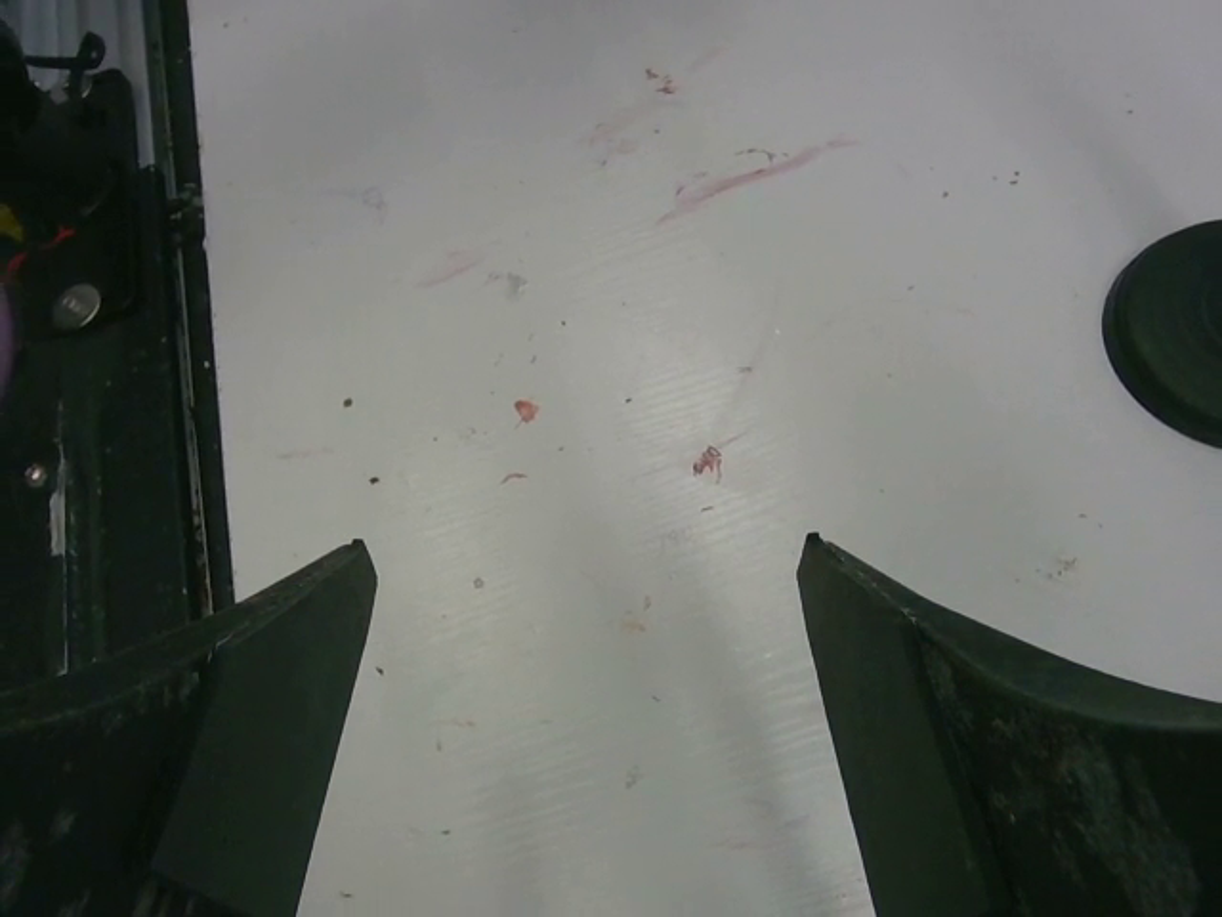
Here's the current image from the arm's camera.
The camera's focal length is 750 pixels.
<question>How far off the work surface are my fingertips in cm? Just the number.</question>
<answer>17.9</answer>
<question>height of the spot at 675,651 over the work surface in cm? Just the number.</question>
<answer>0.0</answer>
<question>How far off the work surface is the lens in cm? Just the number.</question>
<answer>32.3</answer>
